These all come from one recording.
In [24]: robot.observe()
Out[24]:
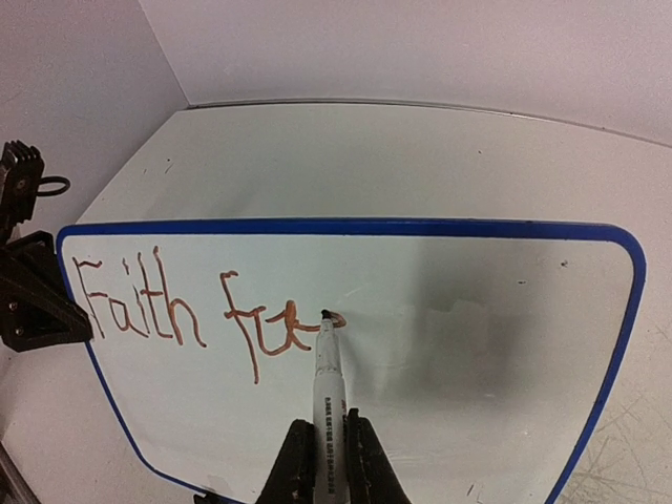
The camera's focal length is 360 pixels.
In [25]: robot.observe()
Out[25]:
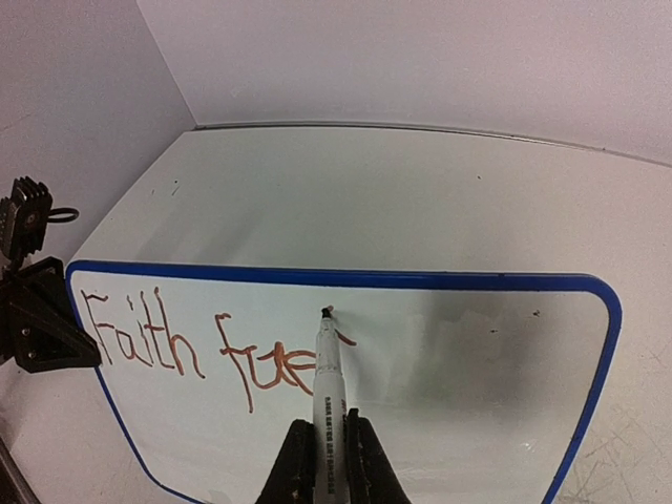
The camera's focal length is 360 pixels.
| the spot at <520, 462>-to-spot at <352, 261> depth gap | 10.3 inches |
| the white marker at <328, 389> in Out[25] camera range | 4.0 inches |
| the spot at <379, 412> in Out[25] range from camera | 5.7 inches |
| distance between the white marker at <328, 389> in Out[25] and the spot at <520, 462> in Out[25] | 4.4 inches |
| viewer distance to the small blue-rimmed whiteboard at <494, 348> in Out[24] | 4.9 inches |
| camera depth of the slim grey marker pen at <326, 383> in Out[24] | 4.1 inches |
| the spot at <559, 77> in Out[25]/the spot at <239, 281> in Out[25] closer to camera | the spot at <239, 281> in Out[25] |
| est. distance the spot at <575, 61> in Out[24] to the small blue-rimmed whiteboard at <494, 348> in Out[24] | 19.2 inches |
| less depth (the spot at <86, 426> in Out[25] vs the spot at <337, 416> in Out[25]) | the spot at <337, 416> in Out[25] |
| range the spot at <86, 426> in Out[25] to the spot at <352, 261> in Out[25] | 14.8 inches |
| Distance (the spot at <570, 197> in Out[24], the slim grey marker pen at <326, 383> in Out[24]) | 15.1 inches |
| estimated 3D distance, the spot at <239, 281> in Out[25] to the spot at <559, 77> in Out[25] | 20.1 inches |
